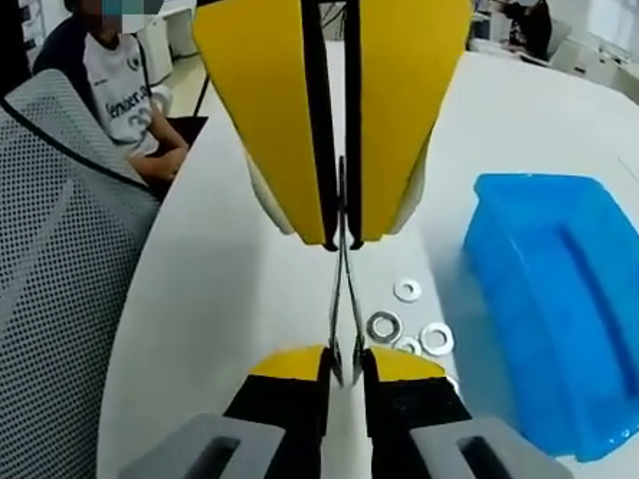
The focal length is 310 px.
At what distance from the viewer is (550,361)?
9.5 cm

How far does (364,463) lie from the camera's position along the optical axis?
0.367 feet

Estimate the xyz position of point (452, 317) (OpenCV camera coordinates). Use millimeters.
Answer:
(75, 46, 159)

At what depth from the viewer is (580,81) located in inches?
20.62

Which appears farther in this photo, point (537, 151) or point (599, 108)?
point (599, 108)

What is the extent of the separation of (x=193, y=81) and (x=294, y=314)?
310.8 cm

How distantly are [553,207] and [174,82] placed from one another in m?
3.33

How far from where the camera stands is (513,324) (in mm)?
129

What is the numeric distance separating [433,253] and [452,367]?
7.8 cm

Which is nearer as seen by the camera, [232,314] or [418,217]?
[232,314]

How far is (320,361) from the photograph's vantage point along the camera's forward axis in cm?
9.7

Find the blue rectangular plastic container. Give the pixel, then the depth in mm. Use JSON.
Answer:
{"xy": [566, 307], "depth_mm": 149}

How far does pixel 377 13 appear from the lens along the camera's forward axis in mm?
38

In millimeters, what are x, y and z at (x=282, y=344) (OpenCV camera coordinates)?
(-20, 56, 155)

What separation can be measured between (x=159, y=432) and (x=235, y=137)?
27.2 centimetres

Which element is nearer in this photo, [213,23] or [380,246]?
[213,23]

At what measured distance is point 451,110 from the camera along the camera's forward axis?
33.3 cm

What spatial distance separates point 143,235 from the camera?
0.22 m
